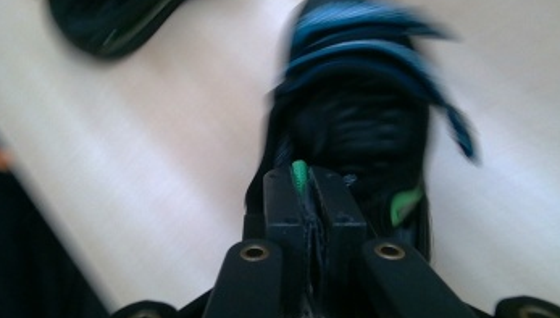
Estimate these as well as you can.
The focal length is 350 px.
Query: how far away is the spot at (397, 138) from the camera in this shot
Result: The depth is 0.124 meters.
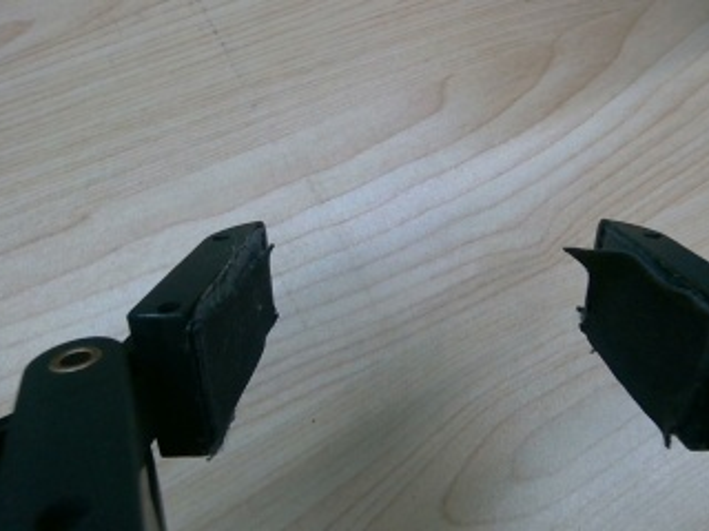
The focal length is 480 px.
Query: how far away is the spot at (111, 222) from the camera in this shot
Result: The depth is 0.162 meters.
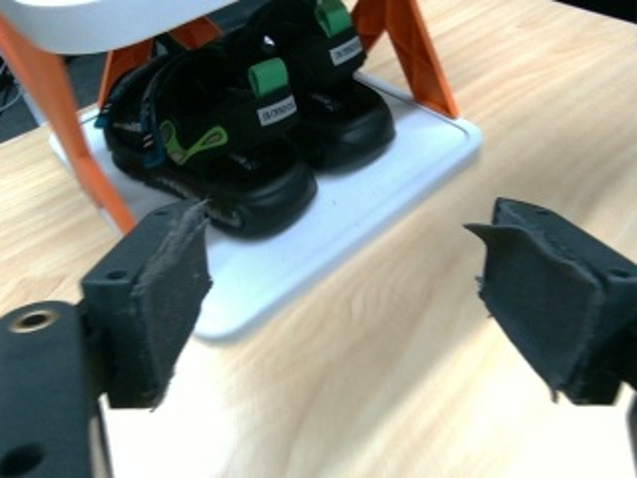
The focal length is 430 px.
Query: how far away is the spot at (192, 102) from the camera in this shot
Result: The depth is 0.243 meters.
